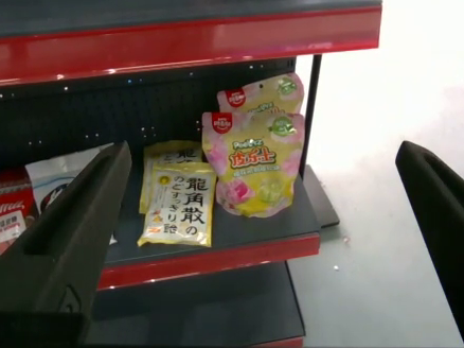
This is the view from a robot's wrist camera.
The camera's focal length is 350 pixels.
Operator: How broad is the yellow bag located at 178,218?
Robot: 11.8 cm.
